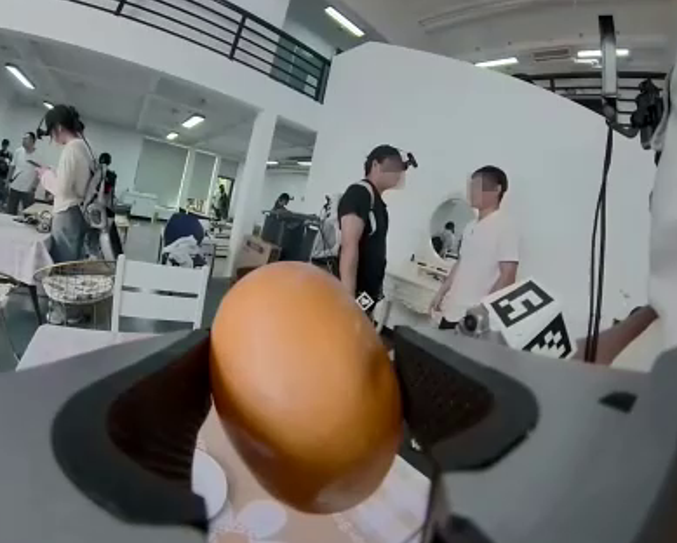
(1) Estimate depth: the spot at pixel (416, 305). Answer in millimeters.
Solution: 2367 mm
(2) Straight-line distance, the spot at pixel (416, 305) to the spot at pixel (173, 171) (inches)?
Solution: 262.6 in
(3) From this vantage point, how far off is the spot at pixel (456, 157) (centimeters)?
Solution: 226.7 cm
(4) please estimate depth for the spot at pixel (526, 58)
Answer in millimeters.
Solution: 4440 mm
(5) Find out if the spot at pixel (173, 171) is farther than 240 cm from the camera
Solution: Yes
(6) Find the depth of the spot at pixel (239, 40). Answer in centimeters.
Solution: 244.6 cm
